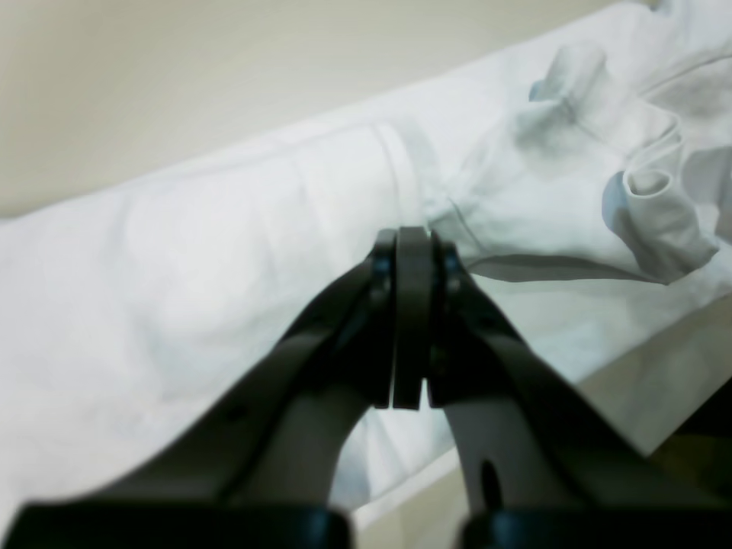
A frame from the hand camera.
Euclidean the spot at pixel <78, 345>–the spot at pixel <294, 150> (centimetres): 11.3
